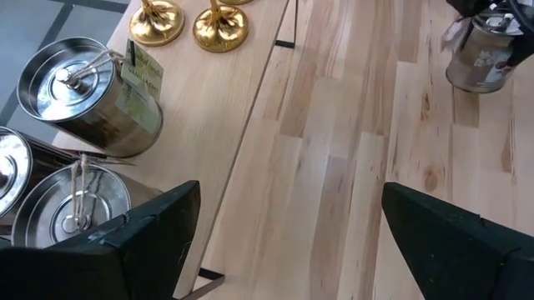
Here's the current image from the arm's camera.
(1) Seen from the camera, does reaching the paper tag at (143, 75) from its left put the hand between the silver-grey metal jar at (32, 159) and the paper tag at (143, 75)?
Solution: yes
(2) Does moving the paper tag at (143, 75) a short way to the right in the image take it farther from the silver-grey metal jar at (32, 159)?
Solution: yes
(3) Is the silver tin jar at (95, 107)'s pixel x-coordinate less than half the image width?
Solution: yes
